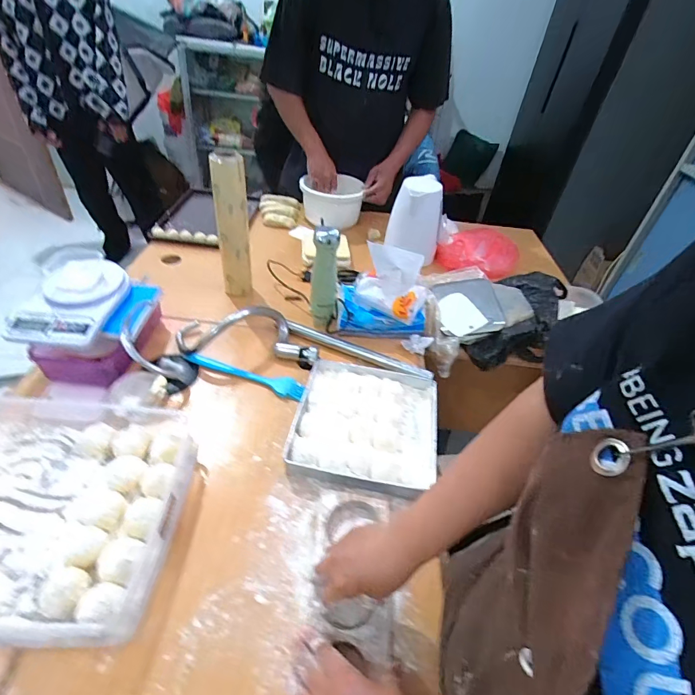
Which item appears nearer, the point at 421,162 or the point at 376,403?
the point at 376,403

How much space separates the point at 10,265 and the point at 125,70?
115.2 cm

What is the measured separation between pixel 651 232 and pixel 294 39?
1.608 meters

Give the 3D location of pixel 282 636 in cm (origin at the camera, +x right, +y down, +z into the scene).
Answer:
(-7.4, 33.0, 45.6)

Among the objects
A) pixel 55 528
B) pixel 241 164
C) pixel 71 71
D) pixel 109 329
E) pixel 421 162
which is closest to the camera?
pixel 55 528

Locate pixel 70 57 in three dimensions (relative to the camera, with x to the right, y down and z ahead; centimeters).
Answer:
(-103.0, -107.6, 148.1)

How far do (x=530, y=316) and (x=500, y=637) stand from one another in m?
0.690

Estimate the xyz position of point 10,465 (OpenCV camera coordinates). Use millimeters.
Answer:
(-476, 166, 564)

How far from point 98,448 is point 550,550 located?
60.3cm

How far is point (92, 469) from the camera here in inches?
22.53

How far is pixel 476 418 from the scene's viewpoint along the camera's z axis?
1.176 metres

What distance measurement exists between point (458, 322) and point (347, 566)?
2.020 ft

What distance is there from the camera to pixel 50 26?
4.634 ft

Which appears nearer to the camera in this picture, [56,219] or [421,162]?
[421,162]

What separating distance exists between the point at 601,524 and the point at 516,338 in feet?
2.180

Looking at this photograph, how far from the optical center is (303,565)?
515mm

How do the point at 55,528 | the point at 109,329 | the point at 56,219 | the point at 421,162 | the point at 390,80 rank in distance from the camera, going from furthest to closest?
1. the point at 56,219
2. the point at 421,162
3. the point at 390,80
4. the point at 109,329
5. the point at 55,528

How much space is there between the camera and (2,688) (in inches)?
15.72

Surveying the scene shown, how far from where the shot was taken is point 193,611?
1.531 feet

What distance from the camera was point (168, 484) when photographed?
558mm

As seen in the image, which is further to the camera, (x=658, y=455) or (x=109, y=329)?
(x=109, y=329)

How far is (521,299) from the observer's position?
901 millimetres

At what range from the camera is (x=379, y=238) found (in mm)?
1264
